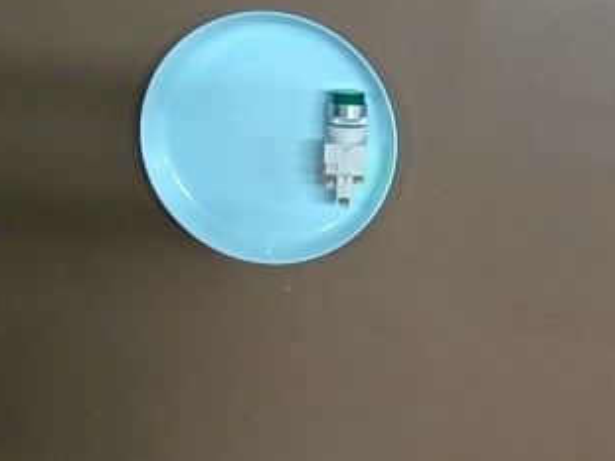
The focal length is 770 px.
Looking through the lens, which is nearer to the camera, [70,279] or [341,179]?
[341,179]

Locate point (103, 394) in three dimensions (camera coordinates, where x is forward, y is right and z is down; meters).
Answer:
(0.666, -0.168, 0.137)

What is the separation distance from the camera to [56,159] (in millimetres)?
604

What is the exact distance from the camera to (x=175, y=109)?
576 mm

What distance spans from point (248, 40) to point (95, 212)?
18.1 centimetres

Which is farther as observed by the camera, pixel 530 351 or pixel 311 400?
pixel 311 400

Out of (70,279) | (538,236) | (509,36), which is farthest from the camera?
(70,279)

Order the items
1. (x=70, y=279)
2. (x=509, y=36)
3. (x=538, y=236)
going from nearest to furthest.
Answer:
(x=509, y=36) → (x=538, y=236) → (x=70, y=279)

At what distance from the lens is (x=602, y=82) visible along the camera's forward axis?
0.531 m

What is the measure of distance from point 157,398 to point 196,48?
293 millimetres

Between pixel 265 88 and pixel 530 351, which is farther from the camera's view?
pixel 530 351

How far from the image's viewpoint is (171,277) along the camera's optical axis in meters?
0.624

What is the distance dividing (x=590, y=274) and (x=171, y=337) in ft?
1.114

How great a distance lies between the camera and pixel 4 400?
0.680 m

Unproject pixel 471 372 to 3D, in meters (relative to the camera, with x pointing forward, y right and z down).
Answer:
(0.617, 0.134, 0.117)

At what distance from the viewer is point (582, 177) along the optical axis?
55.5 cm

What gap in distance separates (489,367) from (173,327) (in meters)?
0.258

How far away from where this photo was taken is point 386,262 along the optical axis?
0.596m

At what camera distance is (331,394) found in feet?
2.099

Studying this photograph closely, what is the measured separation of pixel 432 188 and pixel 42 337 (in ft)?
1.115

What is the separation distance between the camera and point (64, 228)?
0.622m

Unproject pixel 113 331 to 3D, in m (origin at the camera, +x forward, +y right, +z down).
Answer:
(0.646, -0.155, 0.082)

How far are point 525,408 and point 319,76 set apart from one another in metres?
0.318
